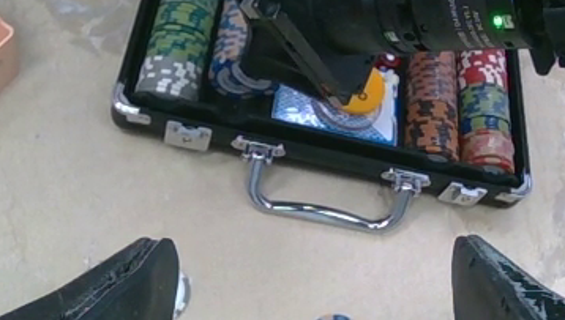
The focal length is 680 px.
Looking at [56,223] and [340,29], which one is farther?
[56,223]

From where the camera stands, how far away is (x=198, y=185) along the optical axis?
457 mm

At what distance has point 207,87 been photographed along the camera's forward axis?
462 mm

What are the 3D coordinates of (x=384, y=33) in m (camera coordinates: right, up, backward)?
(0.048, 0.059, -0.313)

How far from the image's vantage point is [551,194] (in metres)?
0.525

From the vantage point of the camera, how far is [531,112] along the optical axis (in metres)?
0.561

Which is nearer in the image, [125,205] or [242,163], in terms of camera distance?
[125,205]

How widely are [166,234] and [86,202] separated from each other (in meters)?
0.053

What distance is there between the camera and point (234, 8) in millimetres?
483

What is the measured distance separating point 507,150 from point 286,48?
0.212 metres

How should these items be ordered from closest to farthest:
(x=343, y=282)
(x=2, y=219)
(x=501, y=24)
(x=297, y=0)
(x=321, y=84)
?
(x=501, y=24)
(x=297, y=0)
(x=321, y=84)
(x=2, y=219)
(x=343, y=282)

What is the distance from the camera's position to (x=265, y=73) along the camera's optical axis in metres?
0.396

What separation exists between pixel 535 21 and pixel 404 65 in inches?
9.64

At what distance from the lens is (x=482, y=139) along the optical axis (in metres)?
0.479

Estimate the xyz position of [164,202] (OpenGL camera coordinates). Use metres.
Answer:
(-0.074, -0.027, -0.447)

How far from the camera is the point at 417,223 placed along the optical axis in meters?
0.484

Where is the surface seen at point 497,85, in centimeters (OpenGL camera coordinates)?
(16.5, 5.7, -50.2)

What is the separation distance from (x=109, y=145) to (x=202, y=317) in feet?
0.423

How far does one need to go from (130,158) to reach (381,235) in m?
0.177

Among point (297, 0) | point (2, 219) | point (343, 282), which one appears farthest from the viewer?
point (343, 282)

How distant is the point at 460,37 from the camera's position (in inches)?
11.46

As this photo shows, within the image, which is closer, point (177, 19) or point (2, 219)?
point (2, 219)

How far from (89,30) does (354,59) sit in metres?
0.226
